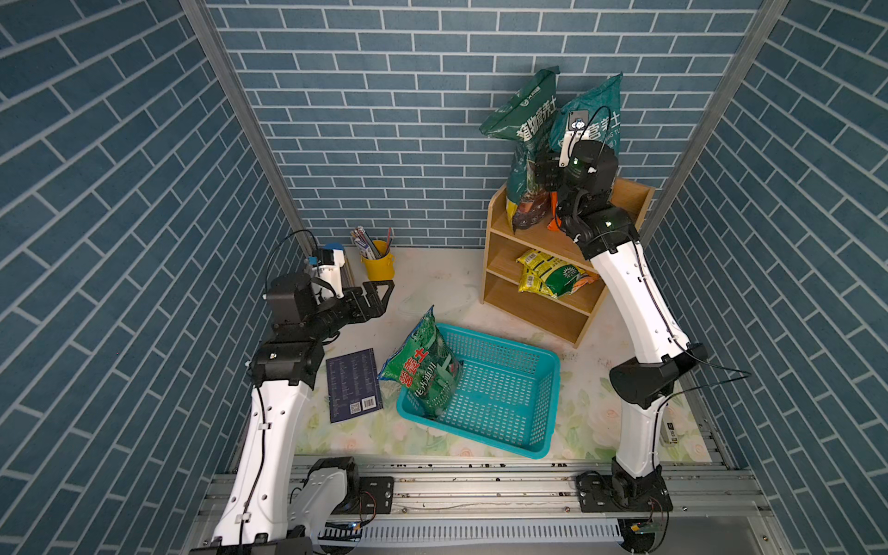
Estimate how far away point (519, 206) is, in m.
0.764
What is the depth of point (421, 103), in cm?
86.7
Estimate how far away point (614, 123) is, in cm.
72.3
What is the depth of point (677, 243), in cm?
104.4
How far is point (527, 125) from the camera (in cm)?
65.7
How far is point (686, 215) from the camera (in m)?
1.003
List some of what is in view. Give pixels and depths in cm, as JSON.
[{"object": "yellow green fertilizer bag", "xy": [541, 273], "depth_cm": 88.6}, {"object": "yellow pen cup", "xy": [379, 270], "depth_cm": 111.0}]
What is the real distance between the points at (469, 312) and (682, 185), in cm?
74.9
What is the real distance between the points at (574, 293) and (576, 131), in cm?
44.2
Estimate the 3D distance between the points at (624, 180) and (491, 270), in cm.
40.6
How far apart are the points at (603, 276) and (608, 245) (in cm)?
5.2
